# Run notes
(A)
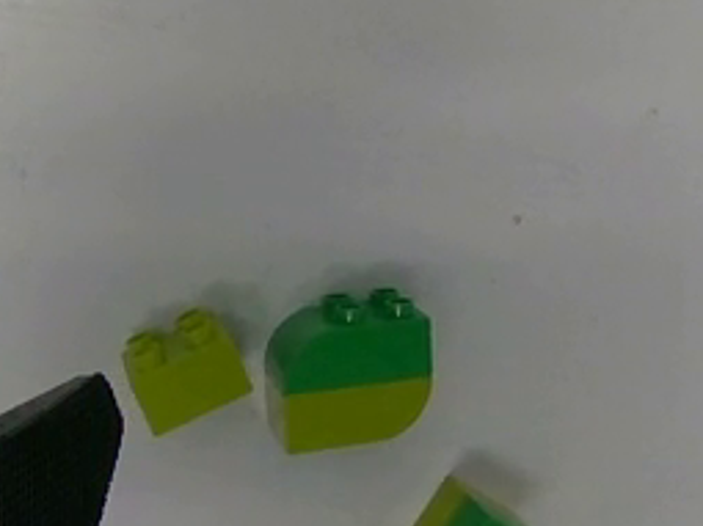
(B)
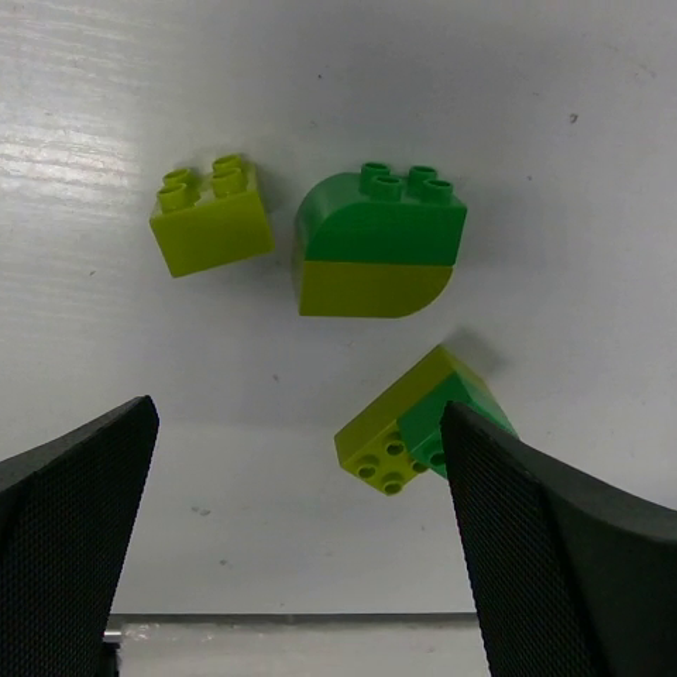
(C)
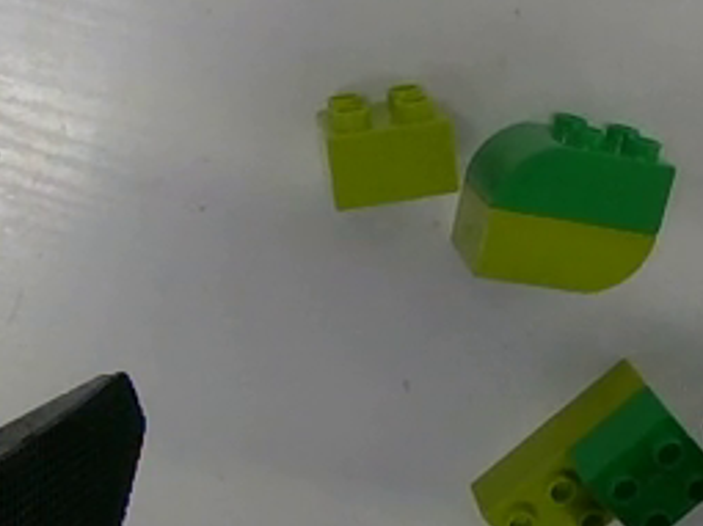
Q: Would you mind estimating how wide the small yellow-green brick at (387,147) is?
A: About 32 millimetres.
